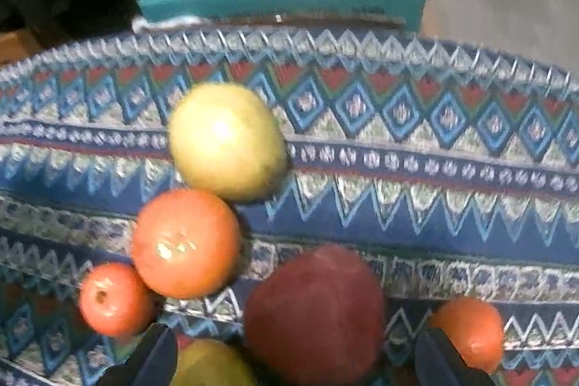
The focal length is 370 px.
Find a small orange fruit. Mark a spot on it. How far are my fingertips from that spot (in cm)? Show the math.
Where the fingertips would meet: pixel (297, 338), depth ~ 12.9 cm
Small orange fruit: pixel (185, 249), depth ~ 18.8 cm
Forward = object depth - fingertip depth = 18.8 - 12.9 = 5.9 cm
Right of the fingertips ~ -5.8 cm
Down from the fingertips ~ -2.9 cm
Distance = sqrt(forward**2 + right**2 + down**2) = sqrt(5.9**2 + (-5.8)**2 + (-2.9)**2) = 8.8 cm
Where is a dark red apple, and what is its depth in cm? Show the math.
Location: (315, 317)
Edge pixels: (272, 369), (371, 270)
Size in pixels = sqrt((371 - 272)**2 + (369 - 270)**2) = 140 px
Physical size ~ 6.5 cm
Distance from the camera = focal length * physical size / size in pixels = 370 * 6.5 / 140 = 17.2 cm
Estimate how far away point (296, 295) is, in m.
0.163
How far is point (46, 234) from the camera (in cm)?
24.3
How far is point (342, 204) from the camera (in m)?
0.243
